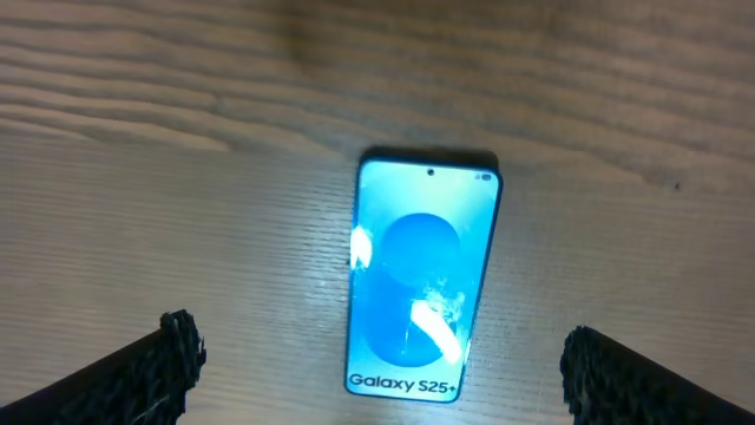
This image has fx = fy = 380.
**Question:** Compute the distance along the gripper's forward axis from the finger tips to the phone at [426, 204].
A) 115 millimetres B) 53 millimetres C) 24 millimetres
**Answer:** A) 115 millimetres

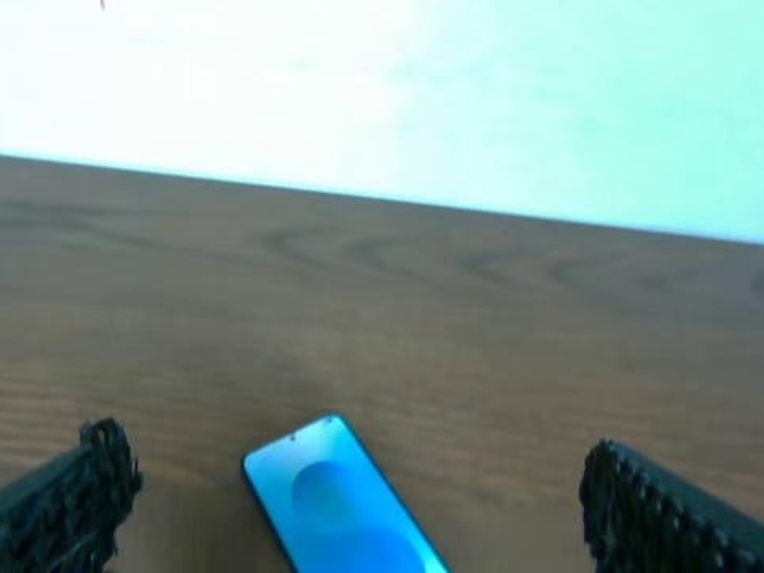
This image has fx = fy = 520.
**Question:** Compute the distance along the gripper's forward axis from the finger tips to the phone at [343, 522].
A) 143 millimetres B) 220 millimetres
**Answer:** A) 143 millimetres

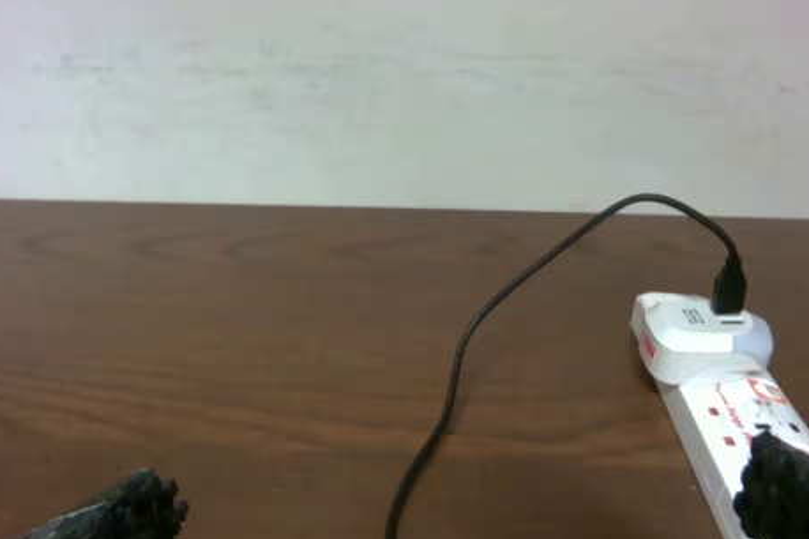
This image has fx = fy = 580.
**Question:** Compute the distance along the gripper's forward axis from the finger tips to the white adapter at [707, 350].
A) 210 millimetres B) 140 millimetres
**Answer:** A) 210 millimetres

